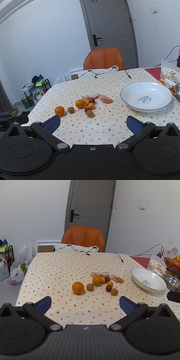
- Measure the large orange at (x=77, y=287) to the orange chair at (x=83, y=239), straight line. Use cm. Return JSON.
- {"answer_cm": 91.4}
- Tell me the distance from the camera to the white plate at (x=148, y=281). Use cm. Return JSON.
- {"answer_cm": 48.3}
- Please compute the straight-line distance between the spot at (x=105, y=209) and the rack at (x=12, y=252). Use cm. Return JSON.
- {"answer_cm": 195.3}
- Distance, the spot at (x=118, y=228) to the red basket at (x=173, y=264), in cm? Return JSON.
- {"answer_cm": 122.0}
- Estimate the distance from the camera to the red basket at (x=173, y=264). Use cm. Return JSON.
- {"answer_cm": 71.0}
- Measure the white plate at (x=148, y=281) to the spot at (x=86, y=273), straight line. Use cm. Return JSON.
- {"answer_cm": 33.0}
